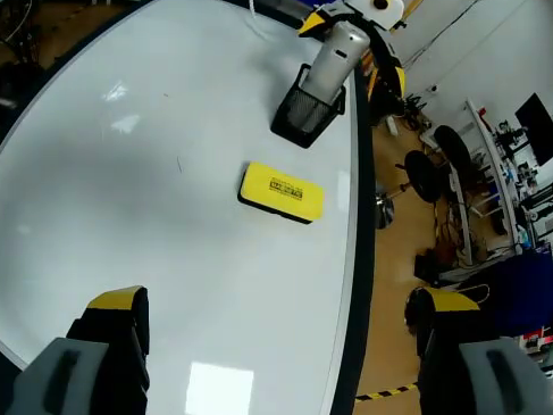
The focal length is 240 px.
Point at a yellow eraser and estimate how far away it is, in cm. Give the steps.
Position in the image: (268, 189)
Edges: (243, 180), (321, 208)
Size in the image = sqrt((321 - 243)**2 + (208 - 180)**2) = 83 px
True size ~ 10.8 cm
Depth = focal length * true size / size in the image = 240 * 10.8 / 83 = 31.2 cm
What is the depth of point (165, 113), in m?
0.308
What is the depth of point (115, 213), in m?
0.228
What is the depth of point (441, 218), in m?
1.874
